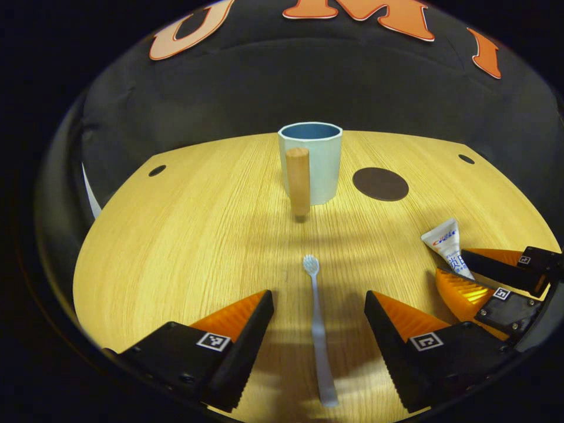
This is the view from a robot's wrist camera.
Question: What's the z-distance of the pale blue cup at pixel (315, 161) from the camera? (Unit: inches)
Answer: 7.4

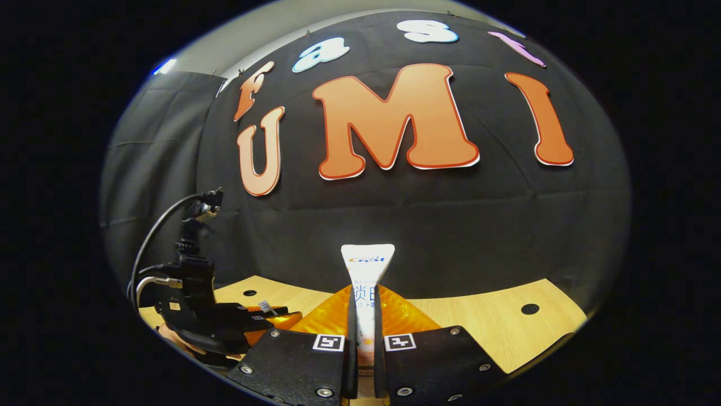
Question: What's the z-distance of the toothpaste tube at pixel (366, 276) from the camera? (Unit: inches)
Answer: 5.6

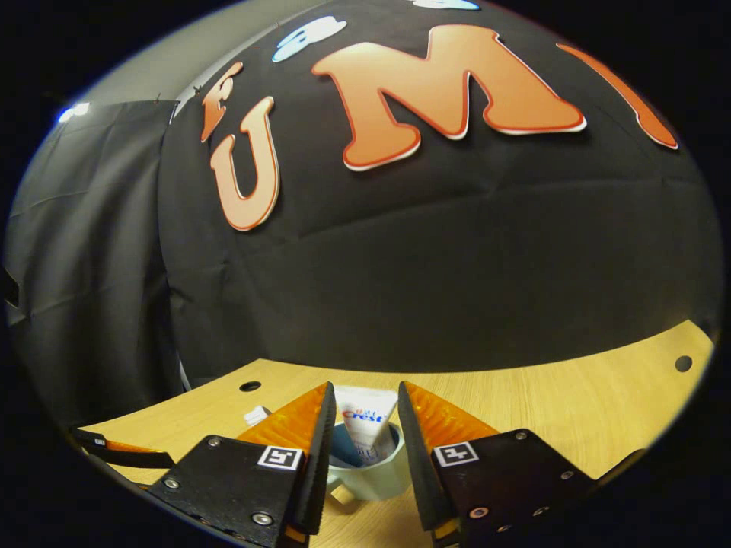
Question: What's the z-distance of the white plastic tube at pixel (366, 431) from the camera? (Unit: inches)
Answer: 4.9

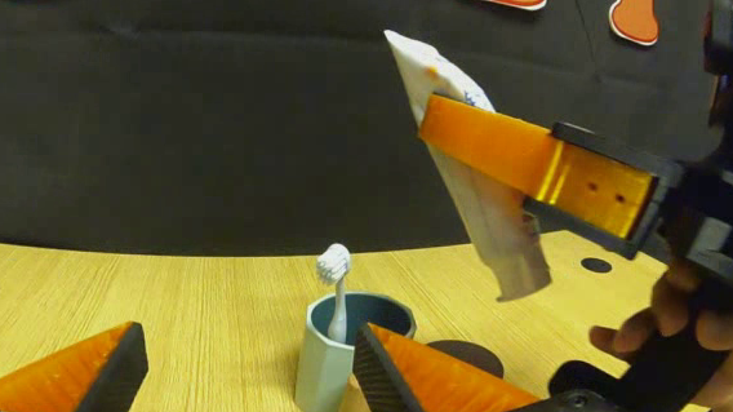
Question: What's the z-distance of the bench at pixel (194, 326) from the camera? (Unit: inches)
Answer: 15.3

